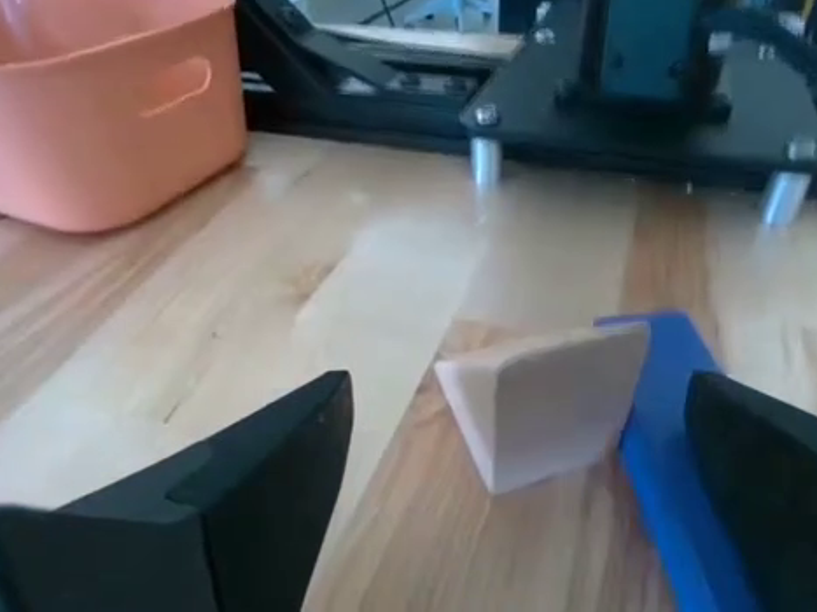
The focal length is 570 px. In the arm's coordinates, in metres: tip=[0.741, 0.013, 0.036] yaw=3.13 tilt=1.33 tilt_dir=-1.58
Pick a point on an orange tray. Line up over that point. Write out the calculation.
Orange tray: at (74, 105)
Spot straight below the gripper: (513, 470)
Error right in the picture ≈ -0.138 m
Error up in the picture ≈ 0.106 m
Picture right, in the arm's axes = (cos(yaw), sin(yaw)) = (cos(3.13), sin(3.13)) = (-1.000, 0.012)
Picture up, in the arm's axes = (-sin(yaw), cos(yaw)) = (-0.012, -1.000)
Move = error right * picture right + error up * picture up = -0.138 * (-1.000, 0.012) + 0.106 * (-0.012, -1.000) = (0.137, -0.108) m
Goal = tip + move = (0.741, 0.013) + (0.137, -0.108) = (0.878, -0.095) m
Distance to move = sqrt(0.137^2 + (-0.108)^2) = 0.174 m
Lined up already (within 0.02 m)? 0.174 >= 0.02, so no
